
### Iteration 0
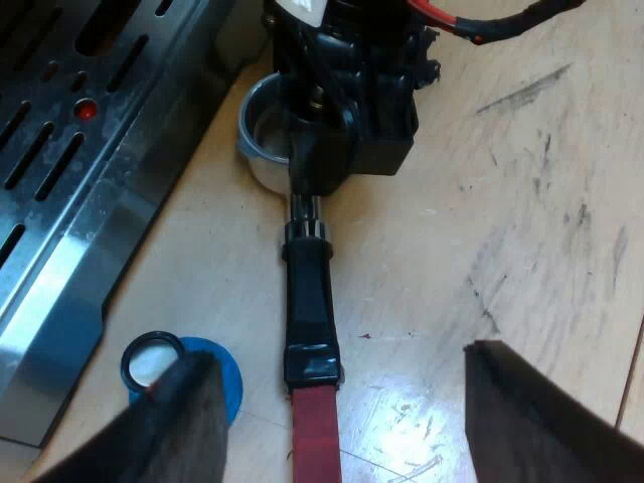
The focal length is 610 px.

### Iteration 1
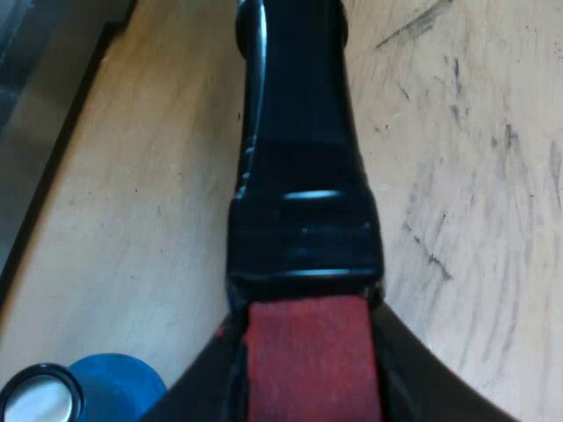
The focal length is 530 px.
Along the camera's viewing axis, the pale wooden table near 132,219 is 24.2 cm out.
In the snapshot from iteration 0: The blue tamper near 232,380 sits 27.9 cm from the camera.
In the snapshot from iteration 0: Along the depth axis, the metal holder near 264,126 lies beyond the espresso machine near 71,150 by 4.9 cm.
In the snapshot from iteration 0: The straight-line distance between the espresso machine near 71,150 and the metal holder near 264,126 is 9.7 cm.
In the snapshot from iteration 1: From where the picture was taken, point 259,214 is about 9.2 cm away.
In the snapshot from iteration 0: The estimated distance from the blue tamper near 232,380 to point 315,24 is 15.8 cm.
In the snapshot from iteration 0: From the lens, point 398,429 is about 28.4 cm away.
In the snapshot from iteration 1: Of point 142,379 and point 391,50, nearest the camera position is point 142,379.
